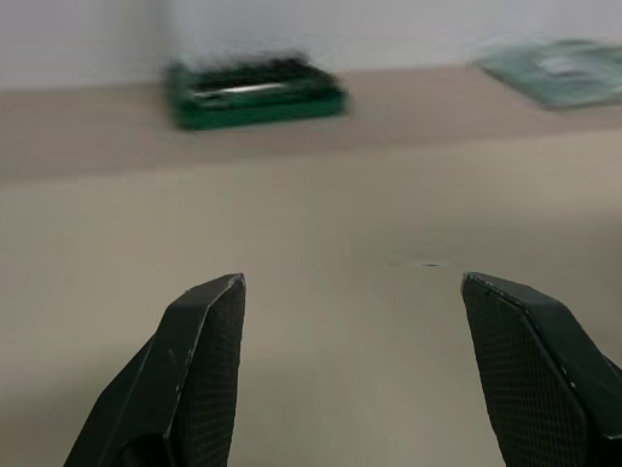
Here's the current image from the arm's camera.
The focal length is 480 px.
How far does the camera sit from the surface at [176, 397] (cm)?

6.1 centimetres

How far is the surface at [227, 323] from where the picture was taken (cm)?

8.6 centimetres

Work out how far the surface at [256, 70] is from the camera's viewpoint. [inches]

17.8 inches

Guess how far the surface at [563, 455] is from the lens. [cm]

6.3 centimetres

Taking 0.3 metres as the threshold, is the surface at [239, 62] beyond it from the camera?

yes

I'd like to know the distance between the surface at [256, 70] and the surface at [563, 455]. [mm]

439 millimetres

